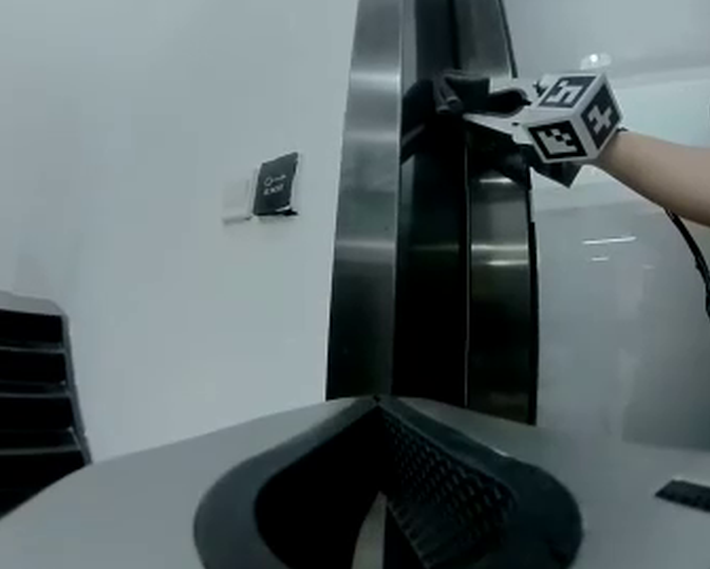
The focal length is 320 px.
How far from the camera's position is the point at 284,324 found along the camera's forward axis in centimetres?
42.7

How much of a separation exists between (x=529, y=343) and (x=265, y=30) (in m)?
0.80

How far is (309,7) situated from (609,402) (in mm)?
837

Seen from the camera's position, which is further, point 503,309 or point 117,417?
point 117,417

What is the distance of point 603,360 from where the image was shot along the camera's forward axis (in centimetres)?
35.3

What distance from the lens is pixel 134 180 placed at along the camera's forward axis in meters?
0.91

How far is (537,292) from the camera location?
15.83 inches

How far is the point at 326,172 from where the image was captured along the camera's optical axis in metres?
0.40

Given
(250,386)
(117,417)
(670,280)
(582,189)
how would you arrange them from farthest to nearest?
(117,417)
(250,386)
(582,189)
(670,280)

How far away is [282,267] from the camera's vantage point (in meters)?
0.44

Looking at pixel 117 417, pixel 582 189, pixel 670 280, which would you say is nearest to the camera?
pixel 670 280

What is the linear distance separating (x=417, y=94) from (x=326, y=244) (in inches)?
10.01

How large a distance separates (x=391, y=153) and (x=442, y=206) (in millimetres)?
196

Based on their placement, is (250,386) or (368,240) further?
(250,386)

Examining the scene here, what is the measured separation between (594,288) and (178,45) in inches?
56.73

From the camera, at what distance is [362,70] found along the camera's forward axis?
33.0cm

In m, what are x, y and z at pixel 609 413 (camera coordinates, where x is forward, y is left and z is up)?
(0.345, -0.326, -0.185)

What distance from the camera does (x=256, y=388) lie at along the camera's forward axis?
45.5 cm

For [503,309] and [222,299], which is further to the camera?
[222,299]

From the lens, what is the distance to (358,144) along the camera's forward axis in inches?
12.82

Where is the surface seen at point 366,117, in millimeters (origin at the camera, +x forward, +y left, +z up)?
(321, -11, 184)

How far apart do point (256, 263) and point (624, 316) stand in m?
0.52

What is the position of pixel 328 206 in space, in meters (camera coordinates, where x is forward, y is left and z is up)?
(0.397, 0.035, 0.099)
